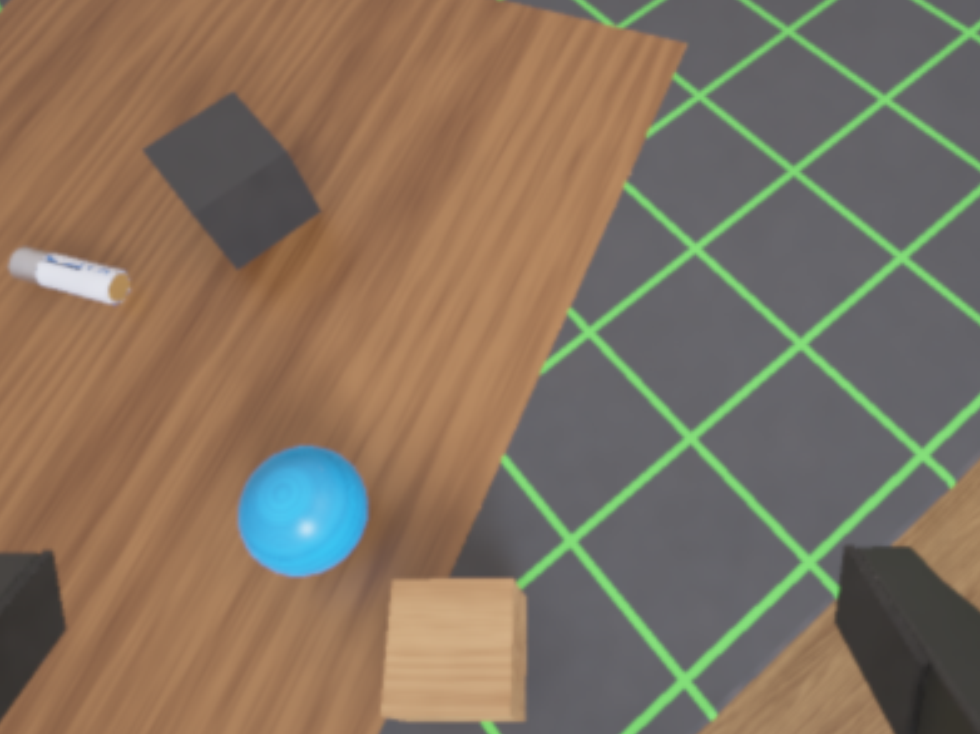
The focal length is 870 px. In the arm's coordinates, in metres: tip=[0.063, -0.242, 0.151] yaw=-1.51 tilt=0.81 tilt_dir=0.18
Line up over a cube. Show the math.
Cube: at (454, 650)
Spot straight below the gripper: (571, 697)
Gap right in the picture ≈ -0.031 m
Gap up in the picture ≈ 0.012 m
Picture right, in the arm's axes = (cos(yaw), sin(yaw)) = (cos(-1.51), sin(-1.51)) = (0.061, -0.998)
Picture up, in the arm's axes = (-sin(yaw), cos(yaw)) = (0.998, 0.061)
Move = gap right × picture right + gap up × picture up = -0.031 × (0.061, -0.998) + 0.012 × (0.998, 0.061) = (0.010, 0.032) m
New position = tip + move = (0.063, -0.242) + (0.010, 0.032) = (0.073, -0.210) m
Length of the move = √(0.010² + 0.032²) = 0.034 m
Lined up to begin with (within 0.02 m)? 0.034 ≥ 0.02, so no
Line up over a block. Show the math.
Block: at (234, 179)
Spot straight below the gripper: (571, 697)
Gap right in the picture ≈ -0.124 m
Gap up in the picture ≈ 0.185 m
Picture right, in the arm's axes = (cos(yaw), sin(yaw)) = (cos(-1.51), sin(-1.51)) = (0.061, -0.998)
Picture up, in the arm's axes = (-sin(yaw), cos(yaw)) = (0.998, 0.061)
Move = gap right × picture right + gap up × picture up = -0.124 × (0.061, -0.998) + 0.185 × (0.998, 0.061) = (0.177, 0.135) m
New position = tip + move = (0.063, -0.242) + (0.177, 0.135) = (0.240, -0.107) m
Length of the move = √(0.177² + 0.135²) = 0.223 m
Lined up to begin with (within 0.02 m)? 0.223 ≥ 0.02, so no
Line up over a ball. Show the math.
Ball: at (302, 509)
Spot straight below the gripper: (571, 697)
Gap right in the picture ≈ -0.082 m
Gap up in the picture ≈ 0.054 m
Picture right, in the arm's axes = (cos(yaw), sin(yaw)) = (cos(-1.51), sin(-1.51)) = (0.061, -0.998)
Picture up, in the arm's axes = (-sin(yaw), cos(yaw)) = (0.998, 0.061)
Move = gap right × picture right + gap up × picture up = -0.082 × (0.061, -0.998) + 0.054 × (0.998, 0.061) = (0.049, 0.085) m
New position = tip + move = (0.063, -0.242) + (0.049, 0.085) = (0.112, -0.157) m
Length of the move = √(0.049² + 0.085²) = 0.098 m
Lined up to begin with (within 0.02 m)? 0.098 ≥ 0.02, so no
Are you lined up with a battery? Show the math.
Battery: at (71, 274)
Spot straight below the gripper: (571, 697)
Gap right in the picture ≈ -0.203 m
Gap up in the picture ≈ 0.164 m
Picture right, in the arm's axes = (cos(yaw), sin(yaw)) = (cos(-1.51), sin(-1.51)) = (0.061, -0.998)
Picture up, in the arm's axes = (-sin(yaw), cos(yaw)) = (0.998, 0.061)
Move = gap right × picture right + gap up × picture up = -0.203 × (0.061, -0.998) + 0.164 × (0.998, 0.061) = (0.151, 0.213) m
New position = tip + move = (0.063, -0.242) + (0.151, 0.213) = (0.214, -0.029) m
Length of the move = √(0.151² + 0.213²) = 0.261 m
Lined up (within 0.02 m)? 0.261 ≥ 0.02, so no
